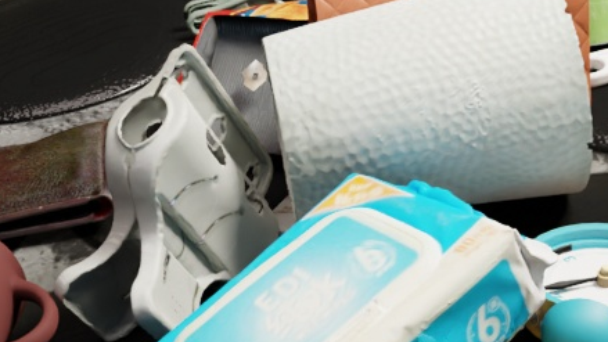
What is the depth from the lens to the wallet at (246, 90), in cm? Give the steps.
Opposite edges: (268, 18), (268, 153)
Actual size across the line of sight ≈ 9.0 cm
Size in the image = 153 - 18 = 135 px
Focal length ≈ 1270 px
Depth = focal length · actual size / size in the image = 1270 · 9.0 / 135 = 84.7 cm
